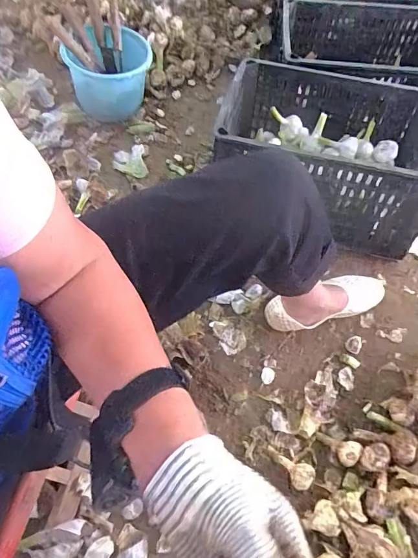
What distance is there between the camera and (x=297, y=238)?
16.94 inches

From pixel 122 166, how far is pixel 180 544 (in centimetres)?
86.8

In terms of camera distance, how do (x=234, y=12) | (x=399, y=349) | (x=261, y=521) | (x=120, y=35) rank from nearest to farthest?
(x=261, y=521) → (x=399, y=349) → (x=120, y=35) → (x=234, y=12)

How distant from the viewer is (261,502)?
24.5 cm

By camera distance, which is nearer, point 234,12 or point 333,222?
point 333,222

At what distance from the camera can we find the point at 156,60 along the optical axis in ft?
3.779

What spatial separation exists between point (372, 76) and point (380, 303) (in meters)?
0.505

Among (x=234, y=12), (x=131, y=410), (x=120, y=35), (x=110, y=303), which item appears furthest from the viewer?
(x=234, y=12)

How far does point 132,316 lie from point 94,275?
1.97 inches

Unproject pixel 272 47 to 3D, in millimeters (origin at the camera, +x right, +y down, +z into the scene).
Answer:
(187, -686, 1211)

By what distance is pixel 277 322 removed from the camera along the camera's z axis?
77.8 centimetres

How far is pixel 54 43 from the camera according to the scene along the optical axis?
119.3cm

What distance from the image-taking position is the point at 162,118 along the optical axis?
109.0 cm

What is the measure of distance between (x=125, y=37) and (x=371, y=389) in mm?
999

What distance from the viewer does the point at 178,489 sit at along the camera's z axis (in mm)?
255

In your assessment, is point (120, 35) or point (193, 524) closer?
point (193, 524)

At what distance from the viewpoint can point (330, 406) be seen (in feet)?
2.354

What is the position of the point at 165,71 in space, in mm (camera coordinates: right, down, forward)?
(-123, -586, 1153)

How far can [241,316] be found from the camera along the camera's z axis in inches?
32.11

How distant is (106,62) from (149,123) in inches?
7.65

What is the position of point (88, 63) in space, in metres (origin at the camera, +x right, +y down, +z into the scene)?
(-0.303, -0.540, 1.025)

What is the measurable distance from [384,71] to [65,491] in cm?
102.1

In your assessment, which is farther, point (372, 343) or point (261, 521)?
point (372, 343)
